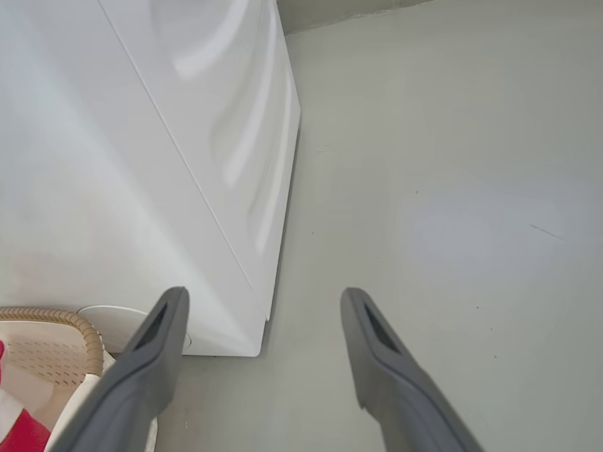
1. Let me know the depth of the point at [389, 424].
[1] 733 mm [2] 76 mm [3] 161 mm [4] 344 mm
2
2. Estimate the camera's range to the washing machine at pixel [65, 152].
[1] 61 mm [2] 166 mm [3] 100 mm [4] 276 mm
2
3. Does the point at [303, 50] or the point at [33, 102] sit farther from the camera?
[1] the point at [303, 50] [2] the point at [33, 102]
1
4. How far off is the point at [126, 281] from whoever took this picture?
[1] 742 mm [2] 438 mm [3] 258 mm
3
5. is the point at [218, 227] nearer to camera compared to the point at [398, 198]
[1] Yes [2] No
1
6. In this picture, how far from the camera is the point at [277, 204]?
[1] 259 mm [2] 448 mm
2
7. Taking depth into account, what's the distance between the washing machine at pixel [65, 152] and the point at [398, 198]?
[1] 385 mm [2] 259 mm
1
